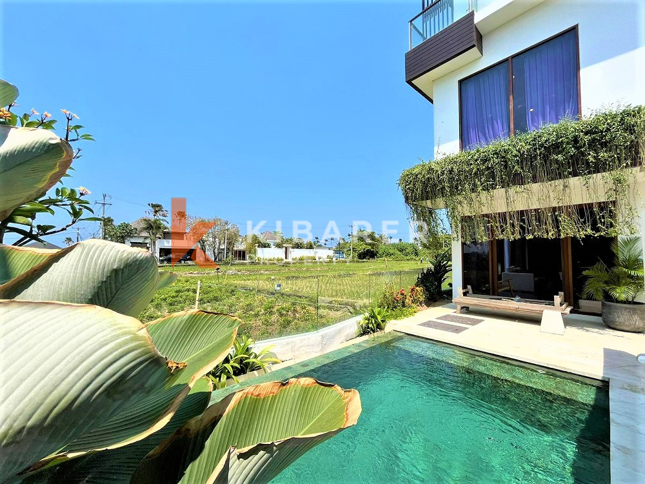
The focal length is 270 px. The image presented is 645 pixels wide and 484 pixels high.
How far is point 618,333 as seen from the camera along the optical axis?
5.31 metres

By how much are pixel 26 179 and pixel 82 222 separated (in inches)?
44.9

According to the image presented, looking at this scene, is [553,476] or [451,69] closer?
[553,476]

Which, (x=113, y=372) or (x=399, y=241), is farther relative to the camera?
(x=399, y=241)

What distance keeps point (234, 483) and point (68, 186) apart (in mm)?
1597

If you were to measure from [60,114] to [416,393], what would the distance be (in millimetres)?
4380

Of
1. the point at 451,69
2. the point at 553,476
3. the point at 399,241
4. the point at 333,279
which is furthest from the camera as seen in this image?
the point at 399,241

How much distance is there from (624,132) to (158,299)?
1111cm

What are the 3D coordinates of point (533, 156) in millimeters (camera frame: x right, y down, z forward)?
(4046, -1637, 5168)

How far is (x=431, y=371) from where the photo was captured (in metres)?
4.21

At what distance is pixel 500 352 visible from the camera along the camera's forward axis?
4578 mm

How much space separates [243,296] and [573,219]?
8355mm

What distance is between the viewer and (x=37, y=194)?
0.66m

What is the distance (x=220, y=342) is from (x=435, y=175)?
655cm

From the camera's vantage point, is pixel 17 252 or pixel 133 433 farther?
pixel 17 252

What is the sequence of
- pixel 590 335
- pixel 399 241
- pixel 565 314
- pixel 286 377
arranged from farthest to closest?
1. pixel 399 241
2. pixel 565 314
3. pixel 590 335
4. pixel 286 377

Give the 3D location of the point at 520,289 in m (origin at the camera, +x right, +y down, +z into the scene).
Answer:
(5.83, 1.39, 7.94)

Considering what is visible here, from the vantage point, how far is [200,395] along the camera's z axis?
684 millimetres

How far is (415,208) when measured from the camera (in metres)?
6.88

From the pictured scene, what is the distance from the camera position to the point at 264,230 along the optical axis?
52.5 m

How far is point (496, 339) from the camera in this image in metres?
5.16

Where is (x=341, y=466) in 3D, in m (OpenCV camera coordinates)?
(0.17, 2.05, 2.47)

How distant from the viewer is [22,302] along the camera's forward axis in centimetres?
32
